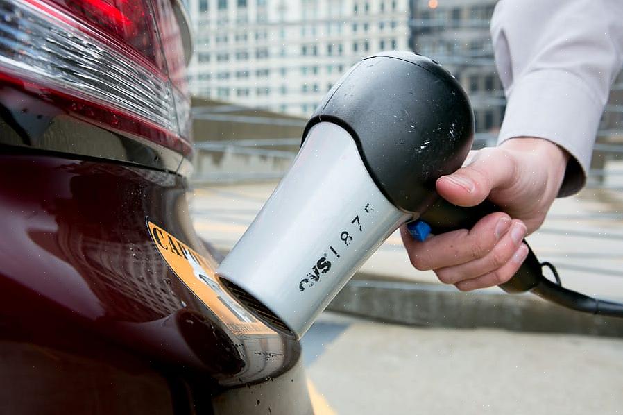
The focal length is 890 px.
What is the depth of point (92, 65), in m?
0.51
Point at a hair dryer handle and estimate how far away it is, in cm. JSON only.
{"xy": [467, 220], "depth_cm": 65.9}
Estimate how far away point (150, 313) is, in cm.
47.9
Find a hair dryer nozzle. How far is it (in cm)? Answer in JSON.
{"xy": [350, 184], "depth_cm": 55.1}
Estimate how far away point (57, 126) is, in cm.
48.3
